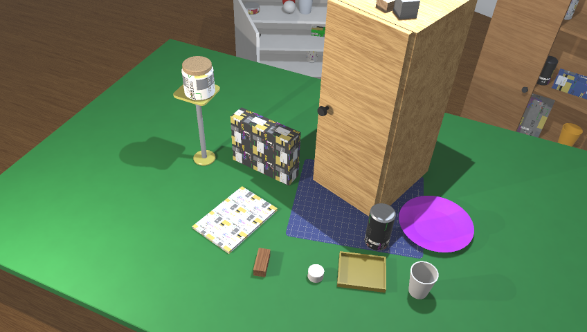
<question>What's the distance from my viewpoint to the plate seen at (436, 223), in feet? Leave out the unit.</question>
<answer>4.8</answer>
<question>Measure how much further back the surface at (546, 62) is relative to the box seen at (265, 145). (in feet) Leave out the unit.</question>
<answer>2.6</answer>
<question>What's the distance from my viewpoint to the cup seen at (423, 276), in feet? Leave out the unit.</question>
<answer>4.2</answer>
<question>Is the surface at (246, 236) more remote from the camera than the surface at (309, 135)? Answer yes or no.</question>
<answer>No</answer>
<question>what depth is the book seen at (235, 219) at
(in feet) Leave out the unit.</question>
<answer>4.7</answer>
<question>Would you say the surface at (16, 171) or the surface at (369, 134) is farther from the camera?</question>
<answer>surface at (16, 171)</answer>
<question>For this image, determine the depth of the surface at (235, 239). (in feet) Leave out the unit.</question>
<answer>4.5</answer>
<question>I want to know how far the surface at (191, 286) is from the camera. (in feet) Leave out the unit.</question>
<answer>4.2</answer>
